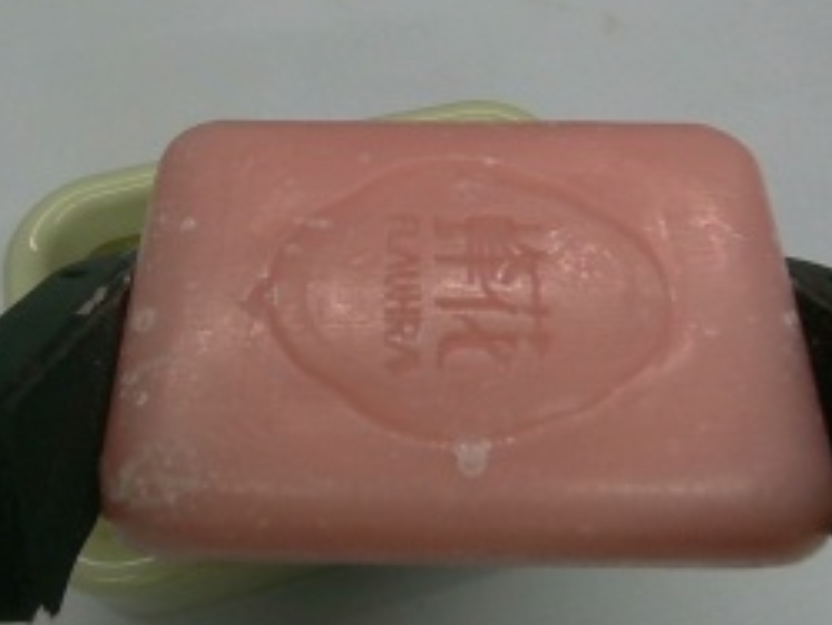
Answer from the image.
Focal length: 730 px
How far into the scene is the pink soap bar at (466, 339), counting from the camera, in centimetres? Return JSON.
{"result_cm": 7.6}
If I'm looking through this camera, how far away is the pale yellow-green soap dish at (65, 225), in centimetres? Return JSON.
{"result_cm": 15.1}
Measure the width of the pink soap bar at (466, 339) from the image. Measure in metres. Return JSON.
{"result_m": 0.049}
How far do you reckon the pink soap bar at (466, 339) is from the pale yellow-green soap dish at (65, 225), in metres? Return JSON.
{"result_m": 0.106}
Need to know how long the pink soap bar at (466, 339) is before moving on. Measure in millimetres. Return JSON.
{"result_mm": 73}
